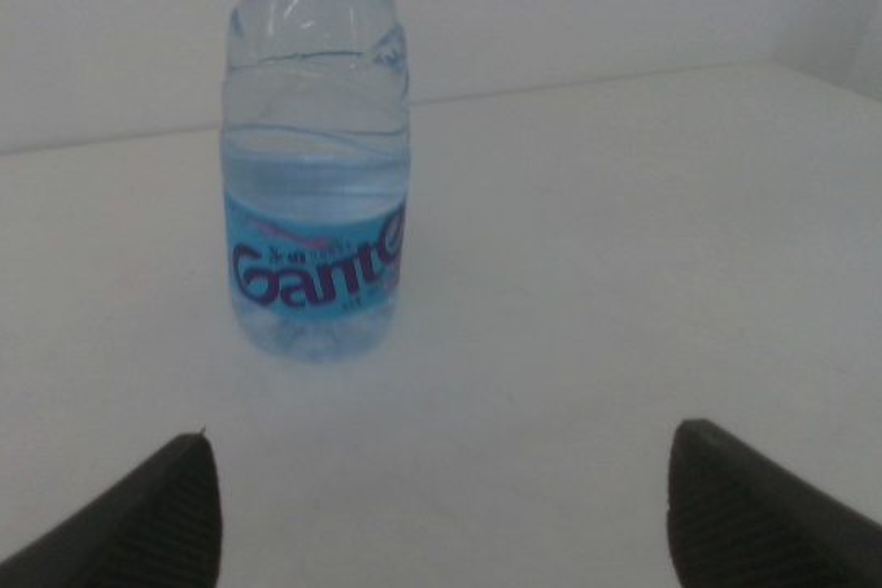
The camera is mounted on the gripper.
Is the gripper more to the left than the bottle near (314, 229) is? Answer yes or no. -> no
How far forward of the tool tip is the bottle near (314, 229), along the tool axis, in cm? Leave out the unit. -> 13.1
